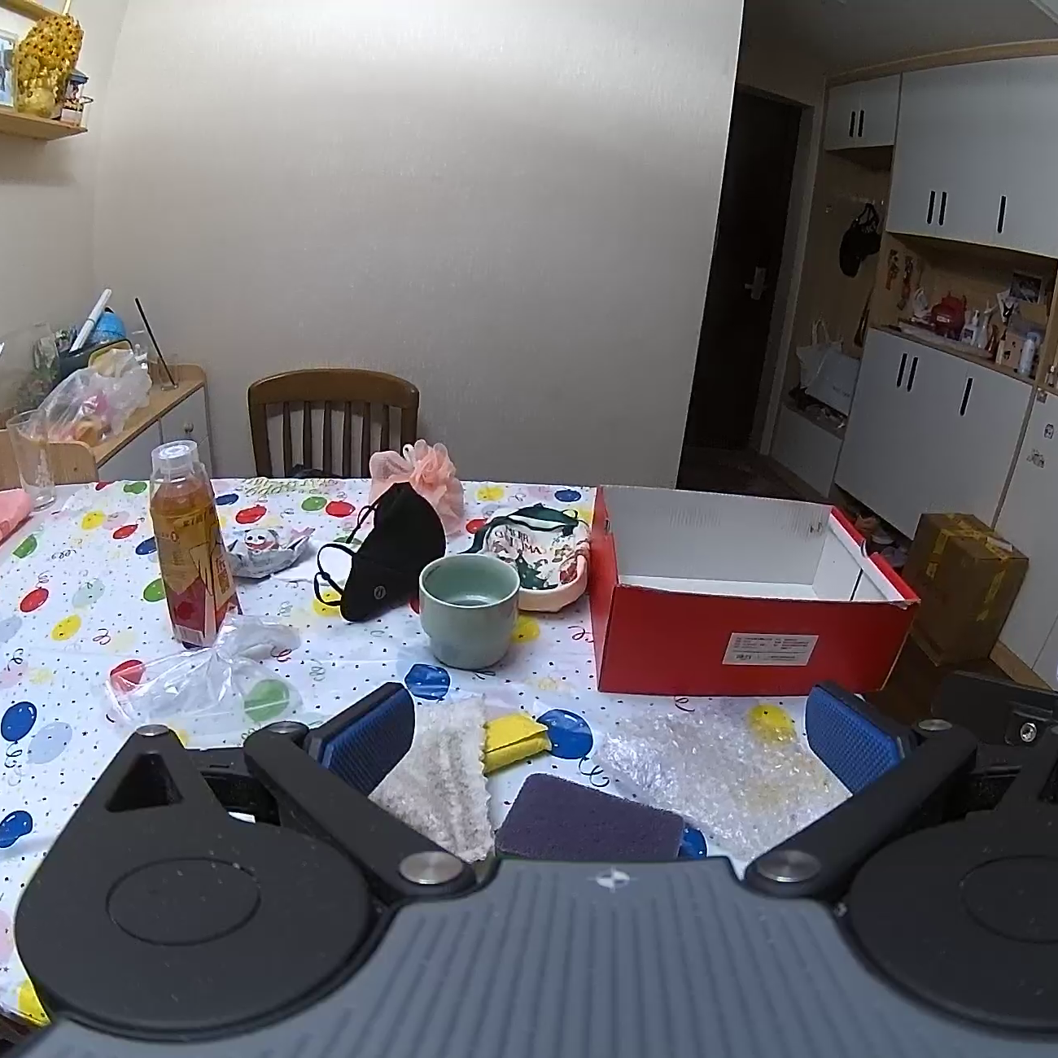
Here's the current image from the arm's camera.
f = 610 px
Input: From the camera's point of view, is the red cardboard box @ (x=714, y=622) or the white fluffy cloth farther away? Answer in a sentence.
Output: The farther one is the red cardboard box.
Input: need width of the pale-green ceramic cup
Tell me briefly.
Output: Around 82 millimeters, I'd say.
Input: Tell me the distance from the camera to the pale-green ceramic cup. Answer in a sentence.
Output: I'd estimate 550 millimeters.
